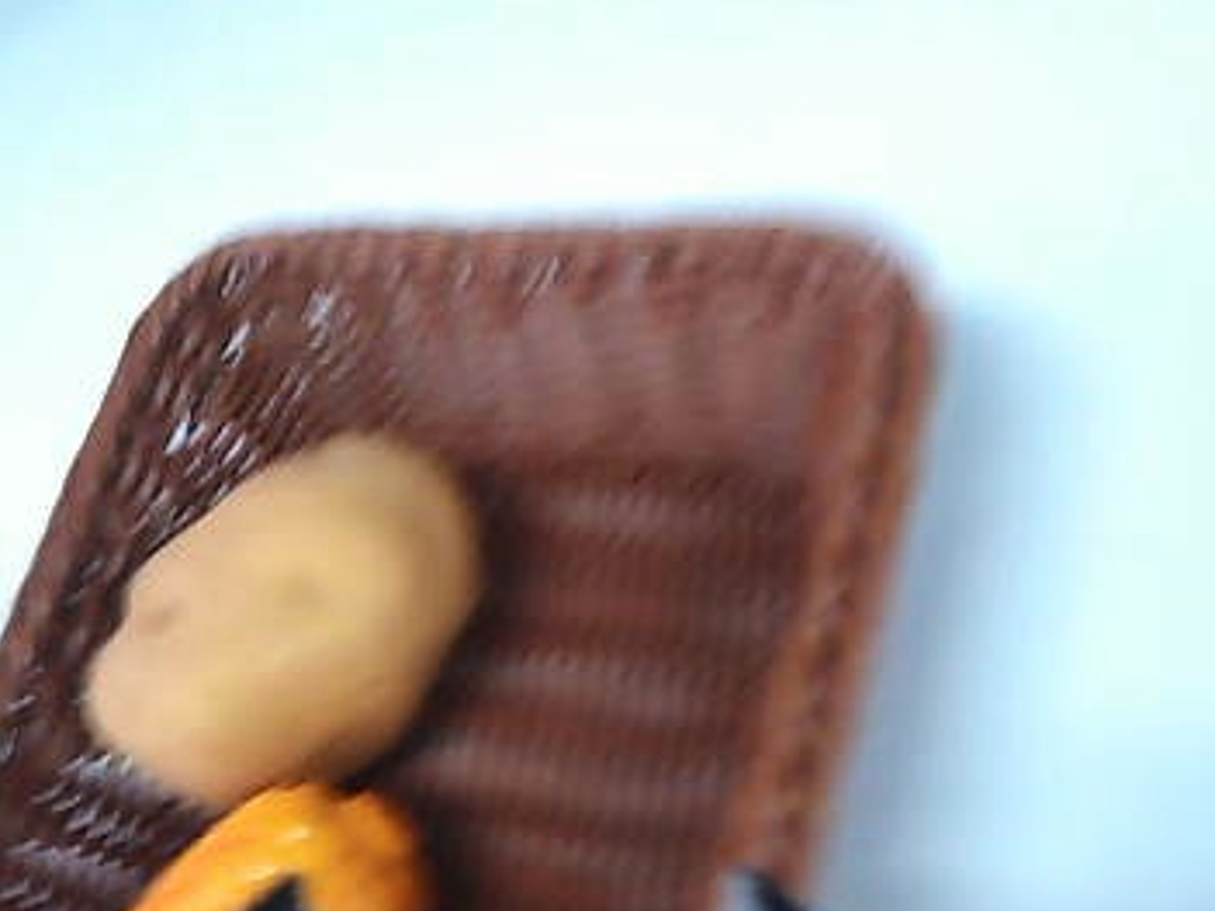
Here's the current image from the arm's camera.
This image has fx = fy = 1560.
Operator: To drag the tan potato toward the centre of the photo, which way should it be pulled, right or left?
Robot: Right
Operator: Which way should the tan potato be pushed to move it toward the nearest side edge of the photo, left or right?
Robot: Left
